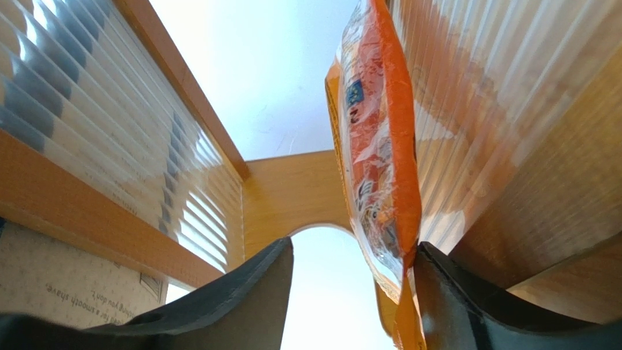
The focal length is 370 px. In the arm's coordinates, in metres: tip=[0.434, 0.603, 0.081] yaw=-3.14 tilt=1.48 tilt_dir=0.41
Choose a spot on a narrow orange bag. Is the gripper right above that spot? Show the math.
Narrow orange bag: pixel (367, 83)
Going straight down, the gripper lands at: (354, 250)
Gap right in the image ≈ -0.064 m (measured in the arm's xy plane; from this camera angle, the point appears right of the landing spot)
Gap up in the image ≈ 0.017 m
Image right, in the arm's axes = (cos(yaw), sin(yaw)) = (cos(-3.14), sin(-3.14)) = (-1.000, -0.002)
Image up, in the arm's axes = (-sin(yaw), cos(yaw)) = (0.002, -1.000)
Move = gap right · image right + gap up · image up = -0.064 · (-1.000, -0.002) + 0.017 · (0.002, -1.000) = (0.064, -0.017) m
Target = tip + move = (0.434, 0.603) + (0.064, -0.017) = (0.498, 0.586) m
Distance to move = √(0.064² + (-0.017)²) = 0.066 m
Lined up (within 0.02 m)? 0.066 ≥ 0.02, so no
